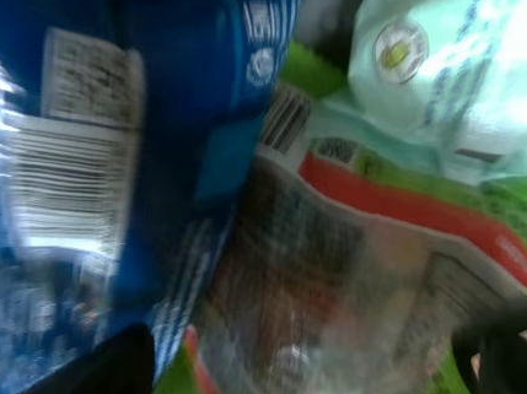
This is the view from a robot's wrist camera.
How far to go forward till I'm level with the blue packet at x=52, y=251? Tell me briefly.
0.8 cm from the fingertips.
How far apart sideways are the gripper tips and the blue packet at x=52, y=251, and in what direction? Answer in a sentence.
I'd say 6.0 cm to the left.
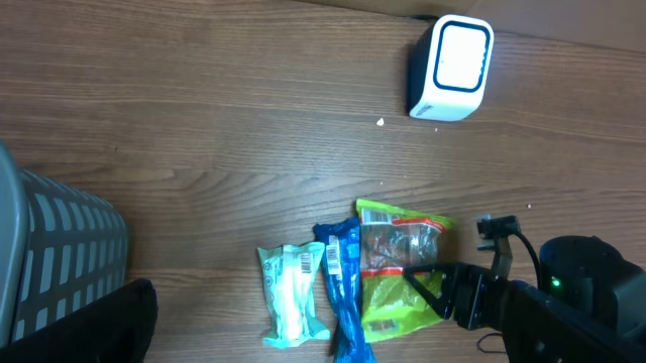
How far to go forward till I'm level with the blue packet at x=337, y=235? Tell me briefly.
28.0 cm from the fingertips.
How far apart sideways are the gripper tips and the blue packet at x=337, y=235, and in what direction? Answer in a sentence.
I'd say 1.7 cm to the right.
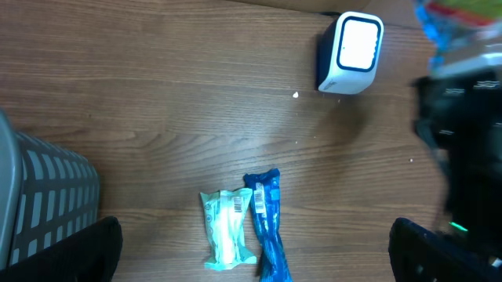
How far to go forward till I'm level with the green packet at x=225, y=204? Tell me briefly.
24.3 cm from the fingertips.
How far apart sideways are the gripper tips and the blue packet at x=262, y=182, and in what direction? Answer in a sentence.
I'd say 1.7 cm to the right.
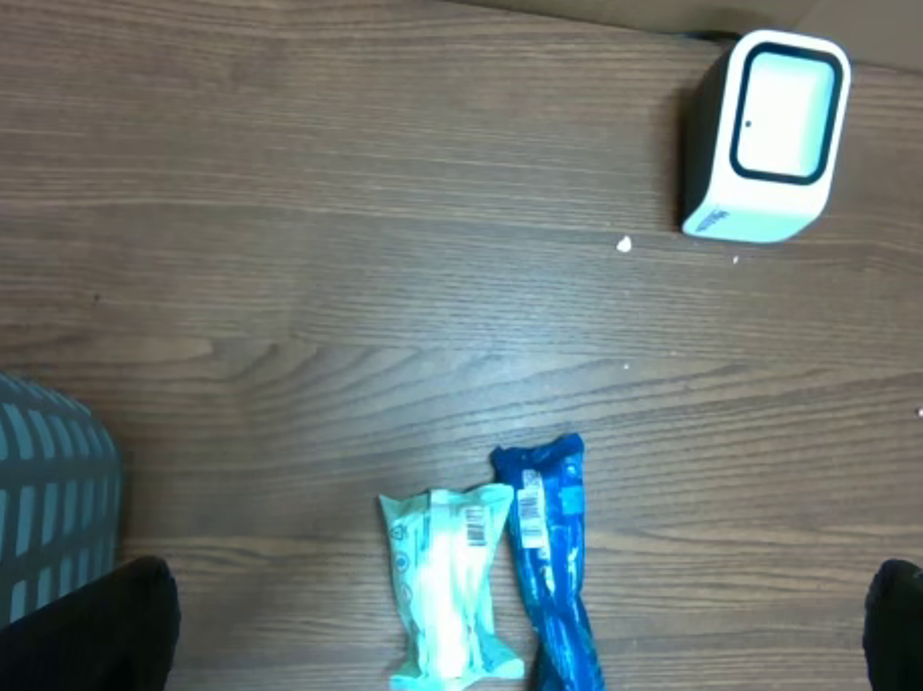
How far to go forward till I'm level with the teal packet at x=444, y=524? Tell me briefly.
24.7 cm from the fingertips.
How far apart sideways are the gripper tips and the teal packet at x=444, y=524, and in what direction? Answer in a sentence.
I'd say 4.3 cm to the left.
